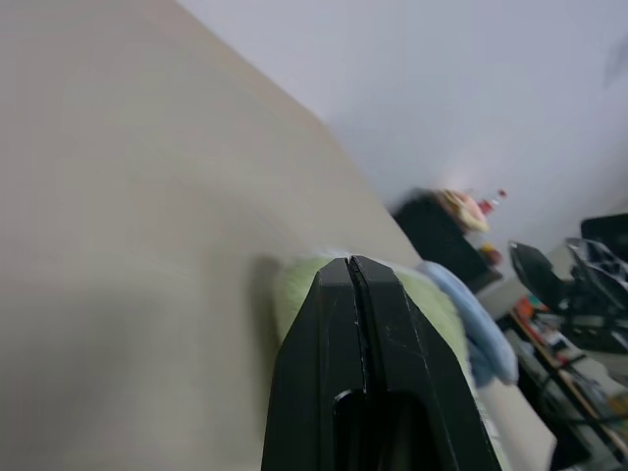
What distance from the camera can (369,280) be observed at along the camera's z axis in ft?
0.254

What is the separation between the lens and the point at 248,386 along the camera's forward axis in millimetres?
170

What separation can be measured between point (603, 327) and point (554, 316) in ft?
0.103

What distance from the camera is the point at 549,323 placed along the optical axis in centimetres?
29.6

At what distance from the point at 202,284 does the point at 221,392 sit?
59 mm

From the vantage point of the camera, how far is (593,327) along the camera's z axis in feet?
0.887

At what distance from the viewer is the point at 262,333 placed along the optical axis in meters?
0.204

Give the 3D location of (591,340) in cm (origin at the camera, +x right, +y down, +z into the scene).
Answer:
(20.2, 7.5, 27.8)

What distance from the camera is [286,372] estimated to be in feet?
0.202

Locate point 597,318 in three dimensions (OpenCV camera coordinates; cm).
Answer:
(19.8, 5.7, 26.7)

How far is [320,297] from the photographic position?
74 millimetres

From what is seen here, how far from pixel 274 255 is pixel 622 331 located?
0.796 feet

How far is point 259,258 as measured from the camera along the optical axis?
257 mm

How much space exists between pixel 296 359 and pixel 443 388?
0.023 m

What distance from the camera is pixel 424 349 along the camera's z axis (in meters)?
0.064

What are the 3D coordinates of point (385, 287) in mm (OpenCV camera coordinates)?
(14, 10, 75)
